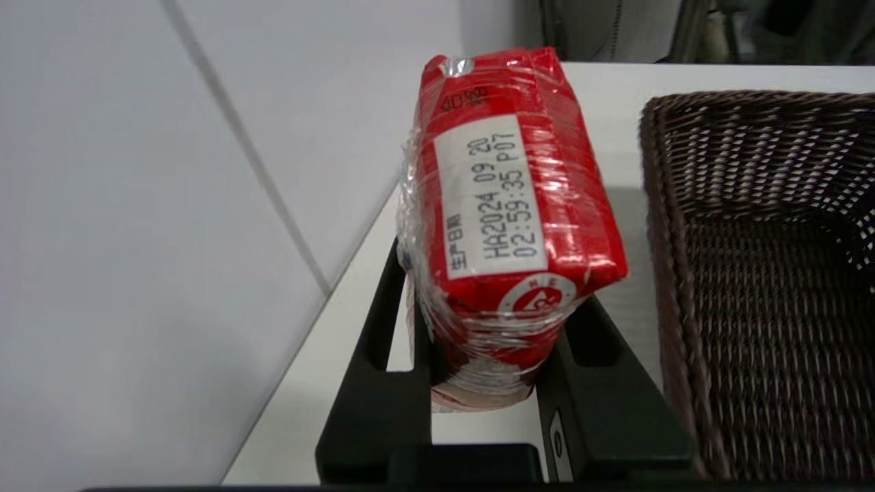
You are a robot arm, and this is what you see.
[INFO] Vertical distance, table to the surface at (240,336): 0.06 metres
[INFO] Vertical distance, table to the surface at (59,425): 0.12 metres
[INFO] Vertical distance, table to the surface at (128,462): 0.08 metres
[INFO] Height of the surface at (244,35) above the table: 0.21 metres
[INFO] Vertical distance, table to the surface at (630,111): 0.00 metres
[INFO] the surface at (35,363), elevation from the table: 0.15 metres
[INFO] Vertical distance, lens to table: 0.29 metres
